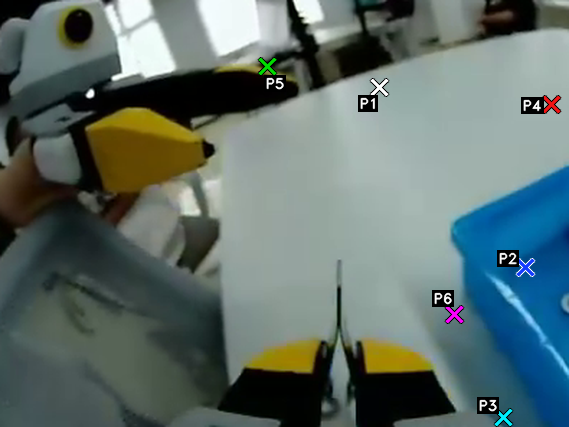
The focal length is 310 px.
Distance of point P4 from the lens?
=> 27.5 centimeters
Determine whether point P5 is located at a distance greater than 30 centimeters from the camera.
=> yes
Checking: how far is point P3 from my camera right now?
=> 9.6 centimeters
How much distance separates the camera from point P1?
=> 54.3 centimeters
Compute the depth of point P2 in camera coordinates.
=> 14.9 centimeters
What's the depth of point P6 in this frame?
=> 15.6 centimeters
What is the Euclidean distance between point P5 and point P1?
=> 27.9 centimeters
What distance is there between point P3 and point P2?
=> 9.9 centimeters
